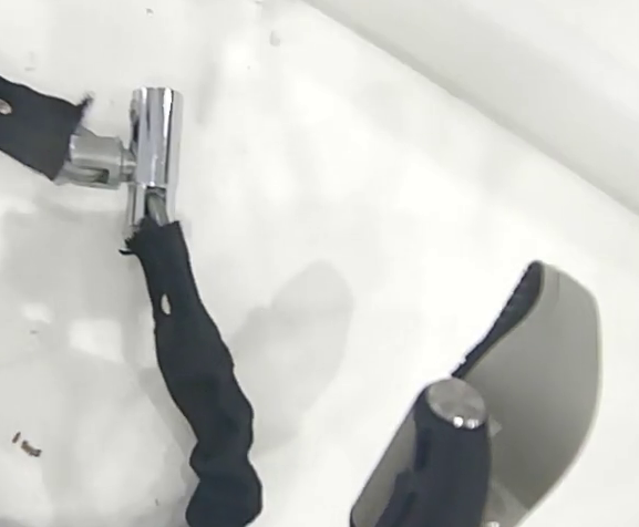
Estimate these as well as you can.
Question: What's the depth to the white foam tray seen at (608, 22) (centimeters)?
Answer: Maybe 21.6 cm.

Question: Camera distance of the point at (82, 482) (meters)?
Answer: About 0.183 m from the camera.

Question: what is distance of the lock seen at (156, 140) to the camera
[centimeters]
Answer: Roughly 18.0 cm.

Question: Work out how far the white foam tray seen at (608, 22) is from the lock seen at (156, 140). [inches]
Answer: Approximately 6.8 in.

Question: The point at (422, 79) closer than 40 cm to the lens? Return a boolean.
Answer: true

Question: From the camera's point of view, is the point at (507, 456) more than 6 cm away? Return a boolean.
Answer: true

